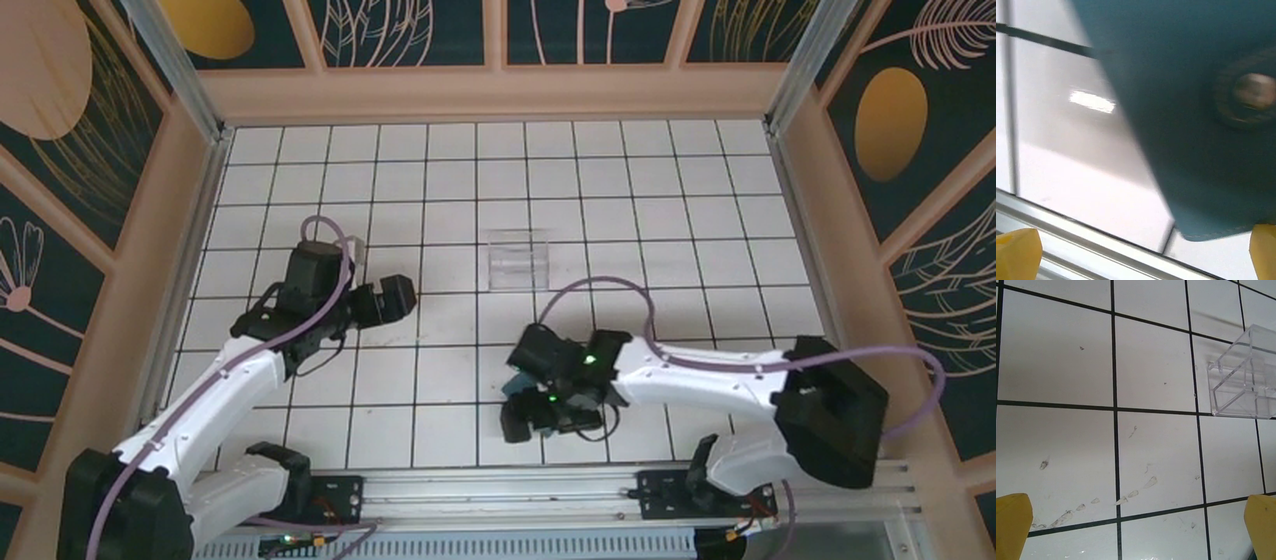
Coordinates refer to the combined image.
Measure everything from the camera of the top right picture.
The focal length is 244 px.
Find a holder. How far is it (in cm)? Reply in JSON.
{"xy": [1219, 123], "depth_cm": 9.4}
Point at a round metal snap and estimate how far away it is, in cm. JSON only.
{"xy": [1256, 91], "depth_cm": 8.6}
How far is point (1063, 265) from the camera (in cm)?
17.3
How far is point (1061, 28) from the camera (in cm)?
10.1
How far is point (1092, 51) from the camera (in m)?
0.100
